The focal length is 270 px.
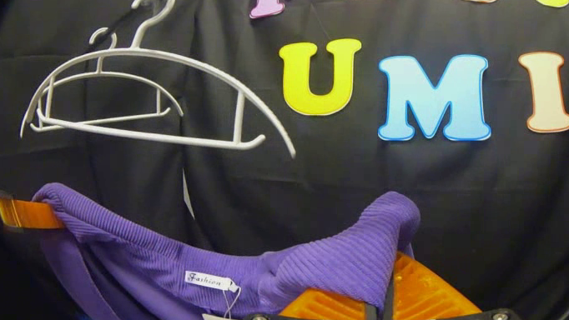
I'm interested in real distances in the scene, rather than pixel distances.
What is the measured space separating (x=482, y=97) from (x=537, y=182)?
40.1cm

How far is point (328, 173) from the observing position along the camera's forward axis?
3.224ft

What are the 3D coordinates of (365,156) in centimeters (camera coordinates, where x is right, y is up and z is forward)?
(28.3, 1.3, 90.9)

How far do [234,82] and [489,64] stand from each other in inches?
33.59

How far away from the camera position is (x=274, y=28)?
1083mm

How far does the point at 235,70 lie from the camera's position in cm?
118.6

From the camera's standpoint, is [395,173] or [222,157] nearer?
[395,173]

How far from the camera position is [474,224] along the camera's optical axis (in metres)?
0.723

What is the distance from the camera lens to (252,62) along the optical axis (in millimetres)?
1142

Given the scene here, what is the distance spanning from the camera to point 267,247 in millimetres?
1137

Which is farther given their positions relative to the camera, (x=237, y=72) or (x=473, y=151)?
(x=237, y=72)

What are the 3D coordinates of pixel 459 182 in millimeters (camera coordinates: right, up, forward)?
(561, -103, 743)

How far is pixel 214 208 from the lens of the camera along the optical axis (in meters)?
1.256

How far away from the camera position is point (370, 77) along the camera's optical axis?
0.882 m

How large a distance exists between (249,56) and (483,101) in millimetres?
1000

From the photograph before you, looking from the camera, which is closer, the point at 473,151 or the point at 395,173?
the point at 473,151

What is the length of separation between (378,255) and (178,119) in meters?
1.308
